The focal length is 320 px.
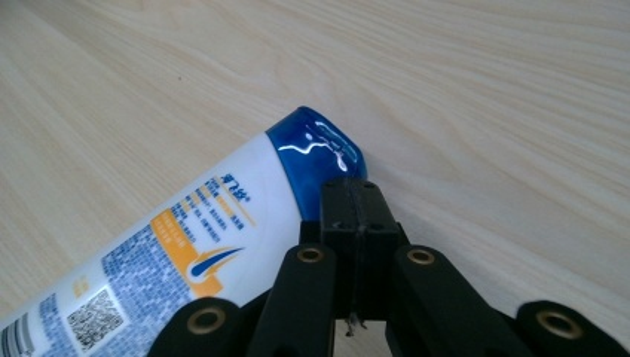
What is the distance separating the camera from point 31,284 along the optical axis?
5.61 inches

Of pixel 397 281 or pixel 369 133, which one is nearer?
pixel 397 281

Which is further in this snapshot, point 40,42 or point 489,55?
point 40,42

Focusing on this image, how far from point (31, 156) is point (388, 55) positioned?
0.206 m

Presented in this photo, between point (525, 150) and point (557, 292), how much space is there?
0.060 m

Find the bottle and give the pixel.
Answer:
(223,223)

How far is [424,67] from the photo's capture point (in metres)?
0.171

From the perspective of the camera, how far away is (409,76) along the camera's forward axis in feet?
0.555

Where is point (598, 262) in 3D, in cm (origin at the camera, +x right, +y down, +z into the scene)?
(10.4, 3.0, 11.7)

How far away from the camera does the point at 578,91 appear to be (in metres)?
0.152

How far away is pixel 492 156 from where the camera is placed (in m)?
0.142

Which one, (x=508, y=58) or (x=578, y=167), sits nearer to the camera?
(x=578, y=167)

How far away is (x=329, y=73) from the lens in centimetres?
17.8

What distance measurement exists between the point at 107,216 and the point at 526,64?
221 mm

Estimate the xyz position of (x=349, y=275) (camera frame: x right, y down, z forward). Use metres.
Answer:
(0.009, 0.023, 0.077)

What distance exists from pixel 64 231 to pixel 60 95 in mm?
97

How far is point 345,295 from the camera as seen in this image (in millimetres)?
77

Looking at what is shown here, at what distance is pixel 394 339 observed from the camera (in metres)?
0.072
